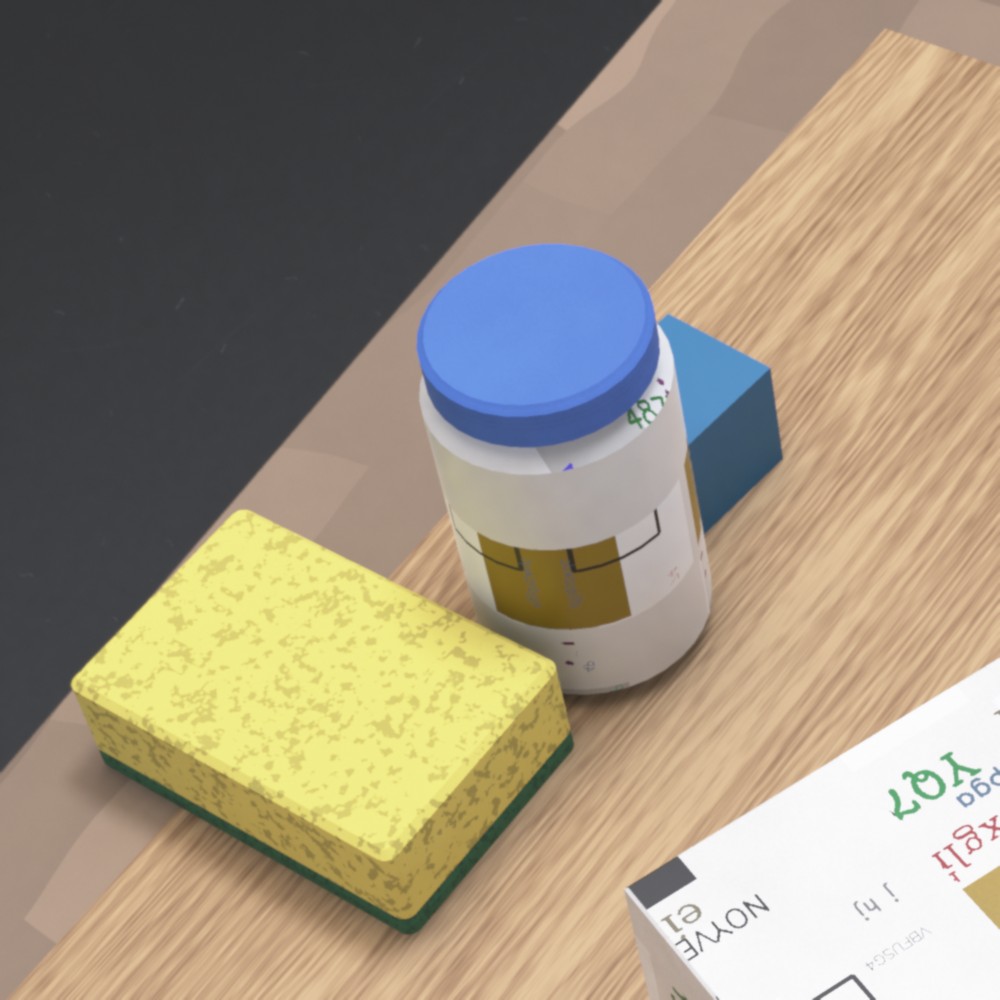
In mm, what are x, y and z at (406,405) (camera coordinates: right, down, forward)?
(-27, -28, 903)

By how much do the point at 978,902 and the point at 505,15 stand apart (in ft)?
5.464

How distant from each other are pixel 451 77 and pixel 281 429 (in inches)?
13.96

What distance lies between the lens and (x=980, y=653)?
0.808 metres

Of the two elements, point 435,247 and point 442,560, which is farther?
point 435,247

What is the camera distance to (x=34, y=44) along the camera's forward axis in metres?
2.364

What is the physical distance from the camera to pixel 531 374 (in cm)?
74.3

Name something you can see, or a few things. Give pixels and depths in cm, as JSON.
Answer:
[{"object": "sponge", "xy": [327, 718], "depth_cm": 78.3}]

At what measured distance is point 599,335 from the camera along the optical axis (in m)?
0.748

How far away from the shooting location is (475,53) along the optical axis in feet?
7.452

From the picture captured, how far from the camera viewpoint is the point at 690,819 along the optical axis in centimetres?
78.8

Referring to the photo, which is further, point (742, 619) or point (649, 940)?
point (742, 619)

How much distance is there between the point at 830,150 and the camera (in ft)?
3.103

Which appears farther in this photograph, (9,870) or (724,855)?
(9,870)

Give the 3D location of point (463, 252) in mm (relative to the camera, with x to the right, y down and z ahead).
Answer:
(-11, -76, 943)

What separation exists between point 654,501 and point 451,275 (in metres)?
0.188

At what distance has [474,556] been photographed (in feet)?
2.590

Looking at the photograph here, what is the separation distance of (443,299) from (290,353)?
133.5cm
